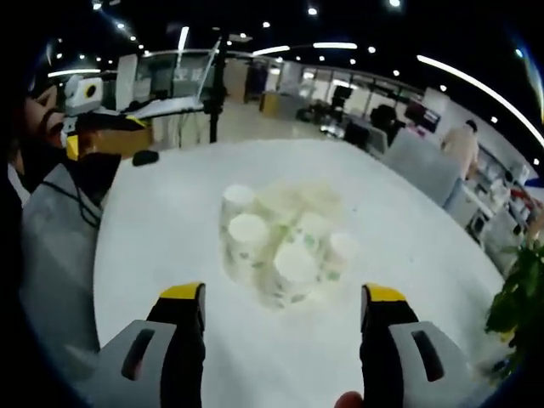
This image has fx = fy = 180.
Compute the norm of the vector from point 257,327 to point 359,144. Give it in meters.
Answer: 4.42
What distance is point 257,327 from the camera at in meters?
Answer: 0.19
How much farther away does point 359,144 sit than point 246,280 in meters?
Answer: 3.59
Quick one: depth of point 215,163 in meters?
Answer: 0.51
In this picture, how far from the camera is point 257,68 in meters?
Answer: 4.31
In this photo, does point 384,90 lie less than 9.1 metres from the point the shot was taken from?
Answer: Yep
